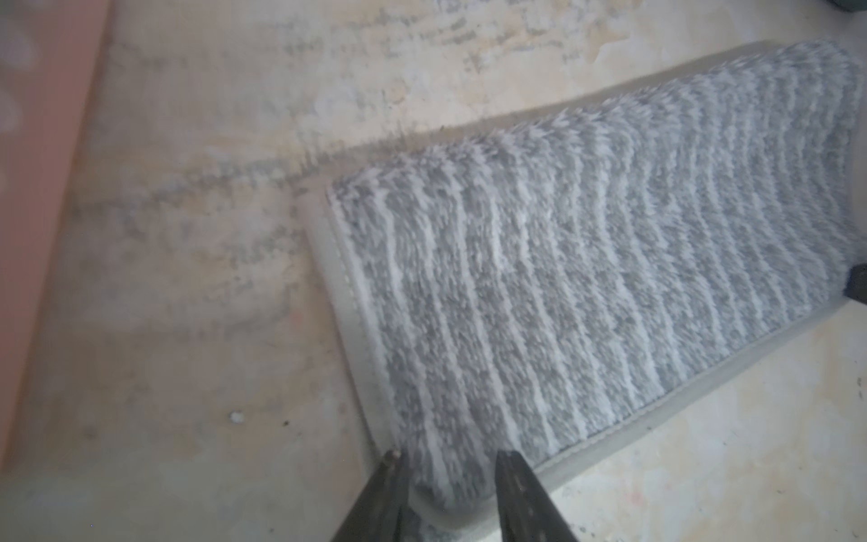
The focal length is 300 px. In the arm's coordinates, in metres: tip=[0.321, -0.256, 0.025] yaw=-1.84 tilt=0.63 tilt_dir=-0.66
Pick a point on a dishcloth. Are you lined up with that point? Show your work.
Dishcloth: at (586, 281)
Where the gripper would land, going straight down: (435, 444)
Offset right in the image ≈ 0.058 m
Offset up in the image ≈ 0.050 m
Image right, in the arm's axes = (cos(yaw), sin(yaw)) = (cos(-1.84), sin(-1.84)) = (-0.266, -0.964)
Image up, in the arm's axes = (-sin(yaw), cos(yaw)) = (0.964, -0.266)
Move = offset right · image right + offset up · image up = 0.058 · (-0.266, -0.964) + 0.050 · (0.964, -0.266) = (0.033, -0.069) m
Goal = tip + move = (0.321, -0.256) + (0.033, -0.069) = (0.354, -0.325) m
Distance to move = √(0.033² + (-0.069)²) = 0.076 m
Lined up (within 0.02 m)? 0.076 ≥ 0.02, so no
